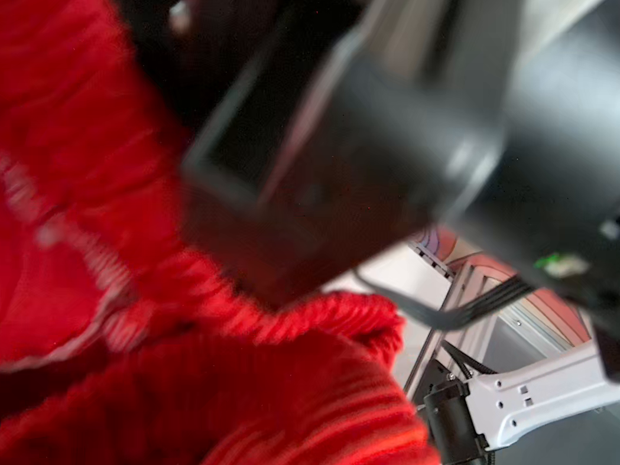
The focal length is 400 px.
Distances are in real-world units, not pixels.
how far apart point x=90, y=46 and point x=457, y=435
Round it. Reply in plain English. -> Straight line: 48 cm.
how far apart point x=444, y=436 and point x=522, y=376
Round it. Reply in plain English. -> Straight line: 11 cm.
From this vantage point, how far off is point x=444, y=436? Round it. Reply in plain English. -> The camera is 44 cm from point x=444, y=436.
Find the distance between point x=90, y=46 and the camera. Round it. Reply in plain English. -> Somewhere near 6 cm.
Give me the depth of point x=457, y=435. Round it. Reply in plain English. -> Estimated at 44 cm.
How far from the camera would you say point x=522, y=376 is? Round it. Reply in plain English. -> 40 cm.
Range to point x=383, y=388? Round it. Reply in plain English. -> Point x=383, y=388 sits about 9 cm away.
